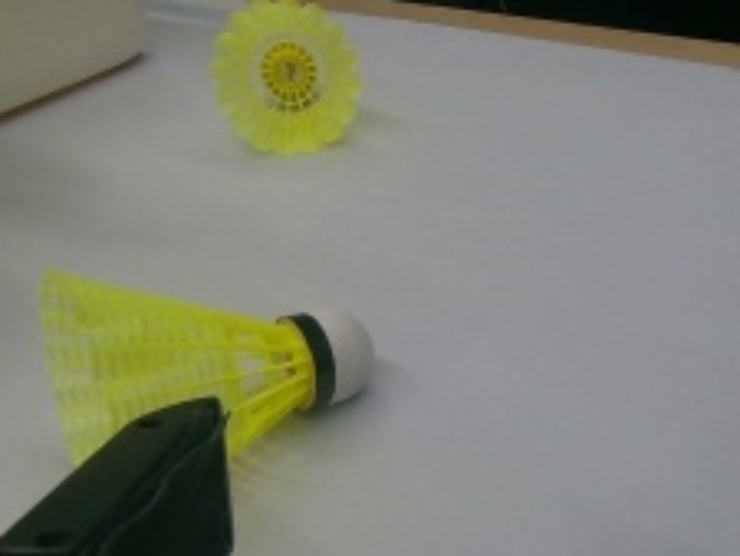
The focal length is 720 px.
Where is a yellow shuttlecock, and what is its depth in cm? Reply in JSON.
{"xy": [287, 83], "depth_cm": 31.9}
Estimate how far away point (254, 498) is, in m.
0.183
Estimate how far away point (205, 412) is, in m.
0.089
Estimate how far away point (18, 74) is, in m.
0.368
